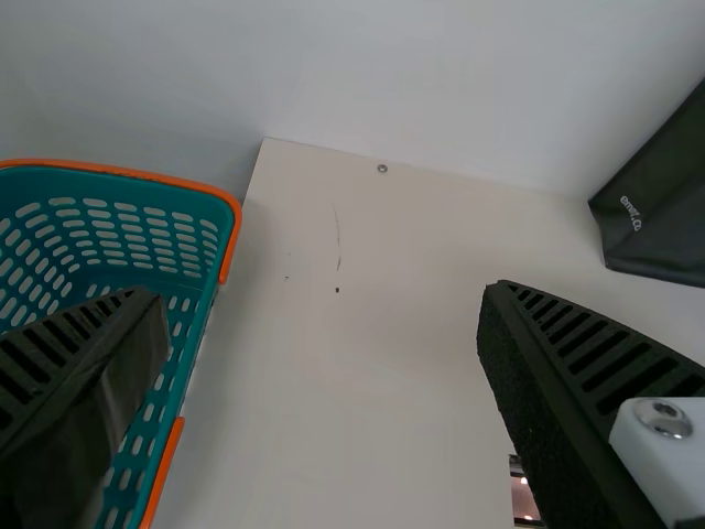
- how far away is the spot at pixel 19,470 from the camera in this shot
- Maybe 64 mm.
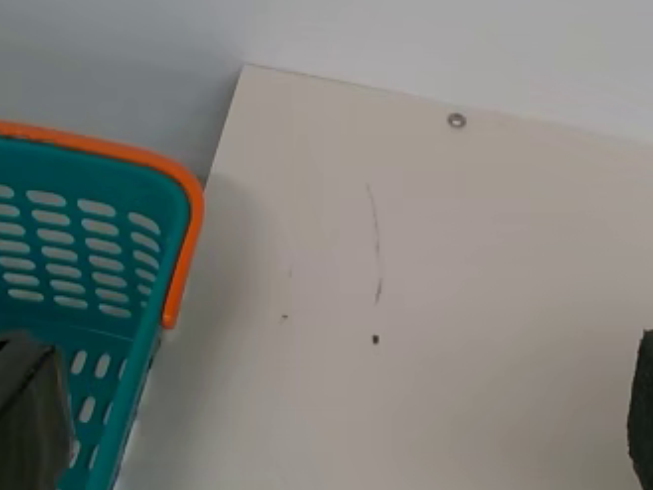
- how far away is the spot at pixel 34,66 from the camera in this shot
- Maybe 651 mm.
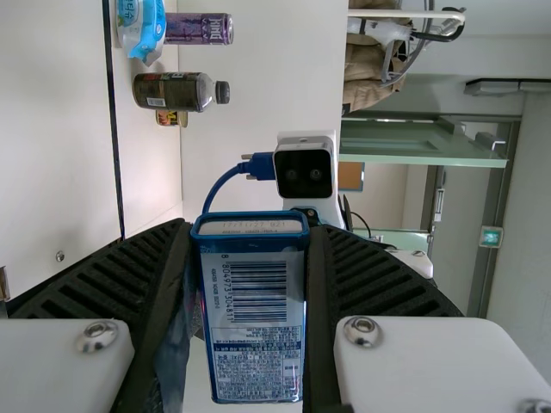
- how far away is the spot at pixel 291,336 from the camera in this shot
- Maybe 125 mm.
